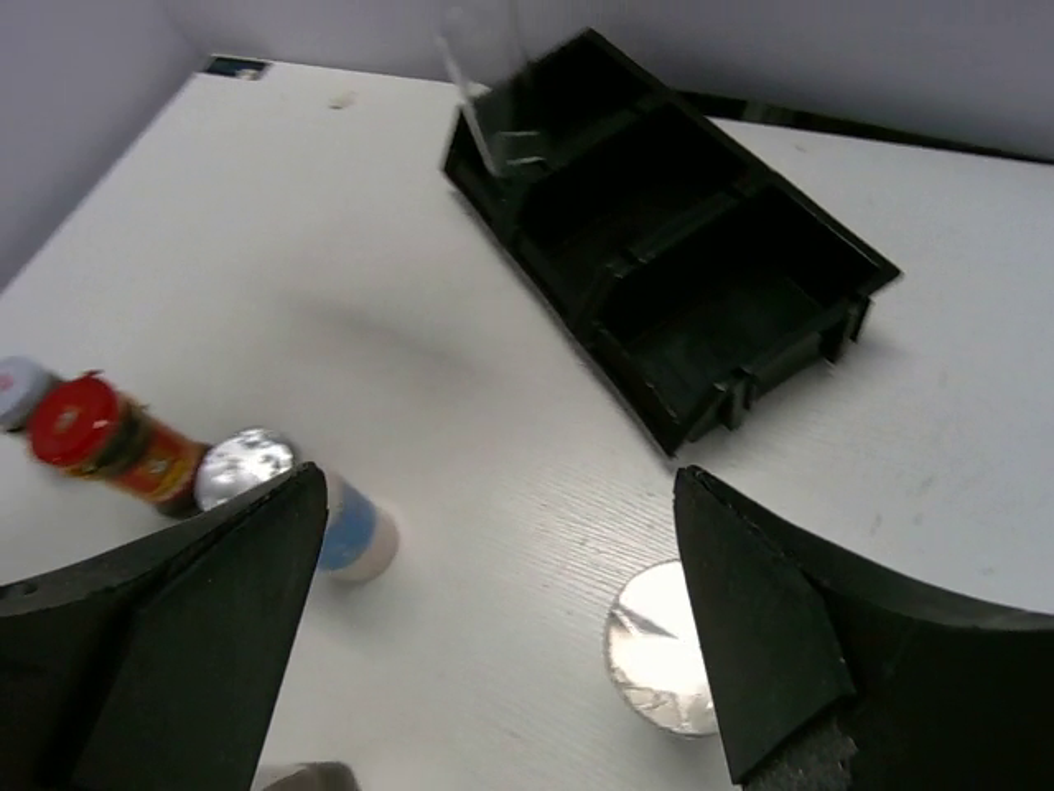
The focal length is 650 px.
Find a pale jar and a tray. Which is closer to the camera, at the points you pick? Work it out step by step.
Pale jar: pixel (667, 668), depth ≈ 25.7 cm
Tray: pixel (725, 313), depth ≈ 49.7 cm
Compare the depths: 25.7 < 49.7
Closer: pale jar
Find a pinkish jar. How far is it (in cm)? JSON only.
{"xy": [13, 391], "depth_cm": 51.0}
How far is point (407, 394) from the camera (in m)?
0.54
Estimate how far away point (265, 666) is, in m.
0.12
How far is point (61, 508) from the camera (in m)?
0.57
